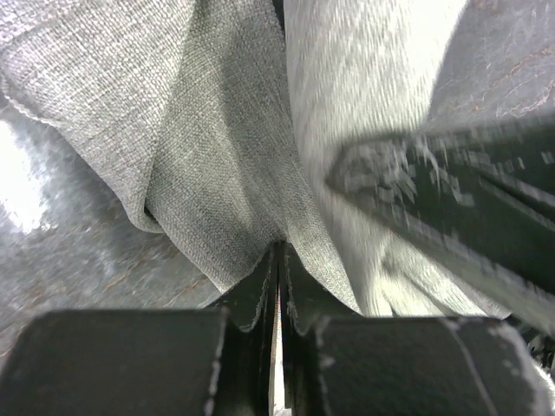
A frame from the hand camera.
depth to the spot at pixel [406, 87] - 8.6 centimeters
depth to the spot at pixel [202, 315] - 3.5 centimeters
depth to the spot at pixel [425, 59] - 8.5 centimeters
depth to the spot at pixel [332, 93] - 8.9 centimeters
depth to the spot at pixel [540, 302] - 7.6 centimeters
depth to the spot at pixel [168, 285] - 13.7 centimeters
